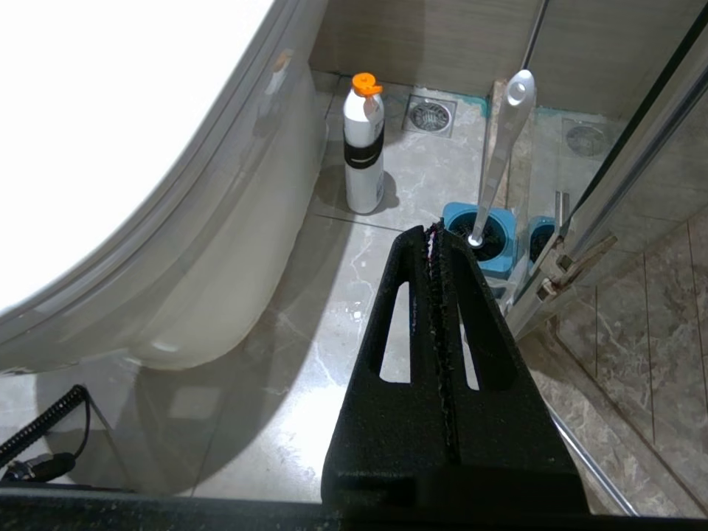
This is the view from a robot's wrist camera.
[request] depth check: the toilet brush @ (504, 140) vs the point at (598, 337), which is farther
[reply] the point at (598, 337)
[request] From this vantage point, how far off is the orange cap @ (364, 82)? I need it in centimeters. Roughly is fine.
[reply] 61 centimeters
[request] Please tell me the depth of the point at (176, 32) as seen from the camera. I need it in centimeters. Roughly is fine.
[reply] 40 centimeters
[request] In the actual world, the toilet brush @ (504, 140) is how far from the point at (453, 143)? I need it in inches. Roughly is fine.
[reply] 19 inches
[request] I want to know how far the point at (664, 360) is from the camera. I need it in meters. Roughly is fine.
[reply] 0.68 meters
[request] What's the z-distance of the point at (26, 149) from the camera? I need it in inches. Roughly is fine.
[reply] 14 inches
